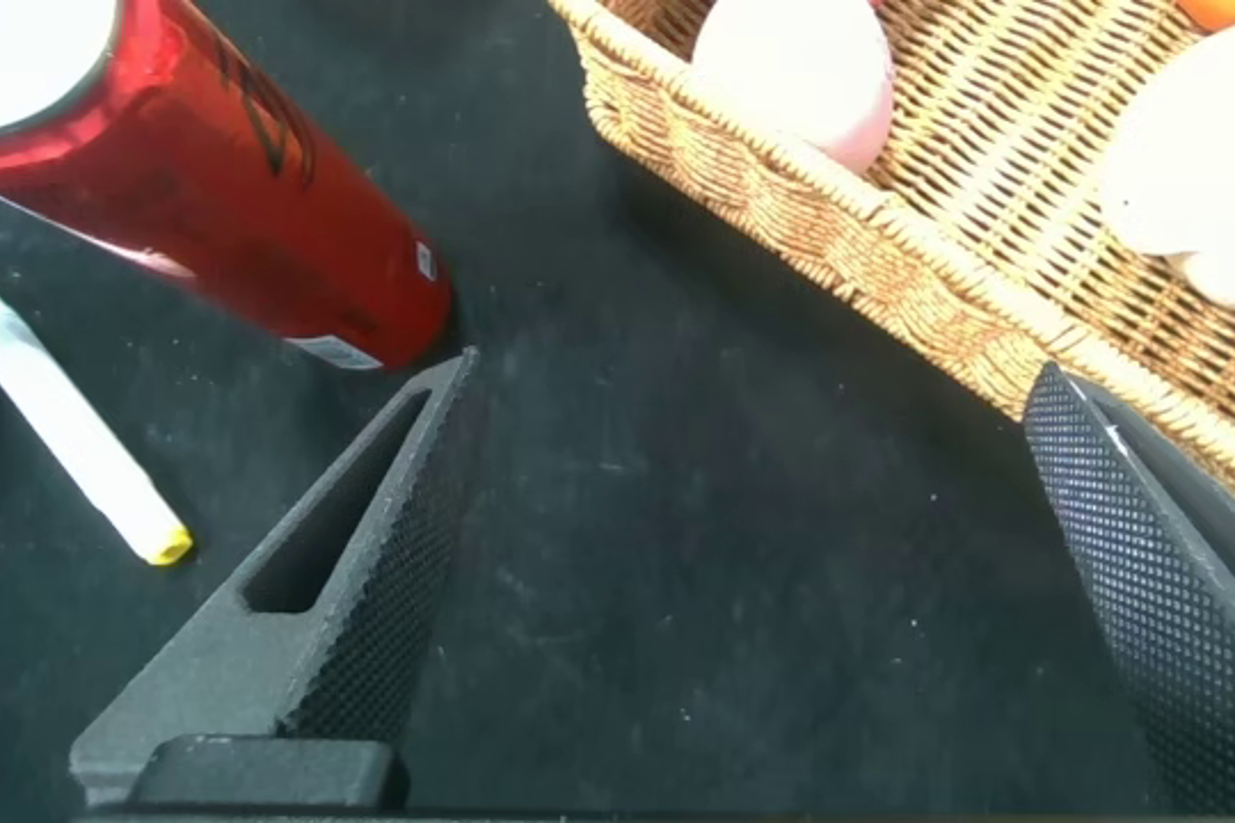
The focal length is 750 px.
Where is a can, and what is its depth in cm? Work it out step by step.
Position in the image: (204, 195)
Edge pixels: (155, 271), (256, 68)
Span in pixels = √((256 − 155)² + (271 − 68)²) = 227 px
Actual span ≈ 5.1 cm
Depth = focal length × actual span / span in pixels = 750 × 5.1 / 227 = 16.9 cm
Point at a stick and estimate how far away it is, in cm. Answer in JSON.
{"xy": [67, 446], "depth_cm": 25.7}
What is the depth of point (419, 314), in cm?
24.7
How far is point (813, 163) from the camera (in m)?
0.193
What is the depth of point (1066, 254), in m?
0.248
